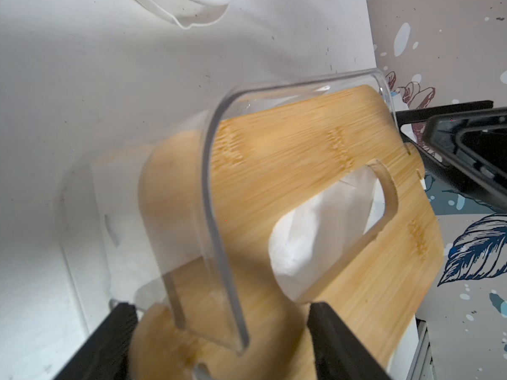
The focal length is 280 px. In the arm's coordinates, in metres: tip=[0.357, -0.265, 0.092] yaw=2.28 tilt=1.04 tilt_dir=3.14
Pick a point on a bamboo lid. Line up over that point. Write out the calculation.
Bamboo lid: at (307, 151)
Spot straight below the gripper: (225, 314)
Gap right in the image ≈ 0.033 m
Gap up in the image ≈ 0.056 m
Image right, in the arm's axes = (cos(yaw), sin(yaw)) = (cos(2.28), sin(2.28)) = (-0.651, 0.759)
Image up, in the arm's axes = (-sin(yaw), cos(yaw)) = (-0.759, -0.651)
Move = gap right × image right + gap up × image up = 0.033 × (-0.651, 0.759) + 0.056 × (-0.759, -0.651) = (-0.064, -0.011) m
New position = tip + move = (0.357, -0.265) + (-0.064, -0.011) = (0.293, -0.276) m
Distance to move = √((-0.064)² + (-0.011)²) = 0.065 m
Lined up before moving (within 0.02 m)? 0.065 ≥ 0.02, so no
